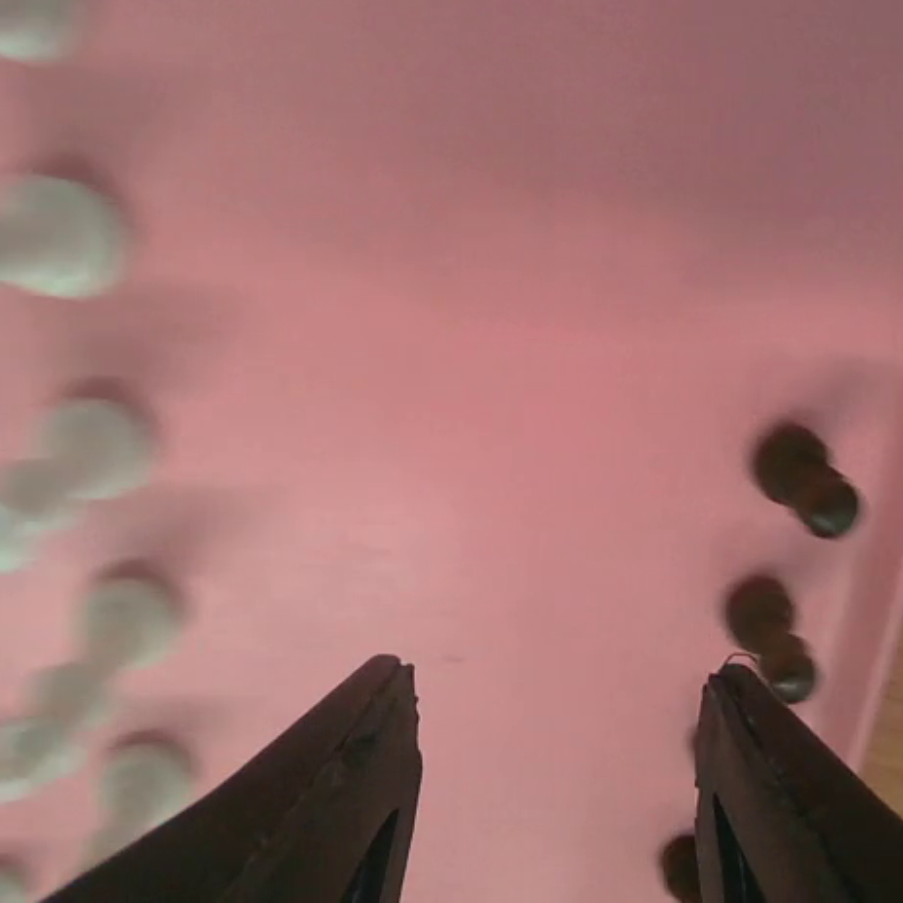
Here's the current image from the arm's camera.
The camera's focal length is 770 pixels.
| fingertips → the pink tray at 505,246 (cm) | 8.1 |
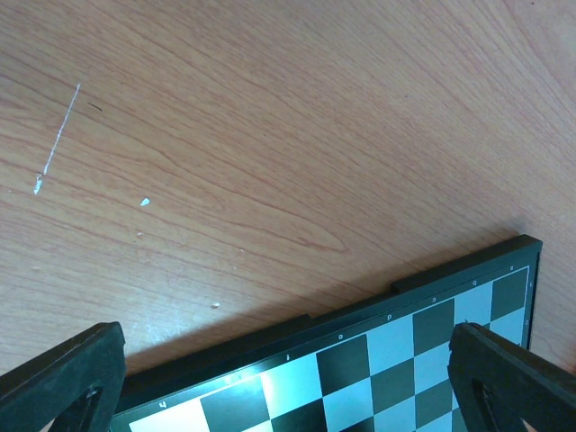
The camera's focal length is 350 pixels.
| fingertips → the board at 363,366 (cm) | 12.8 |
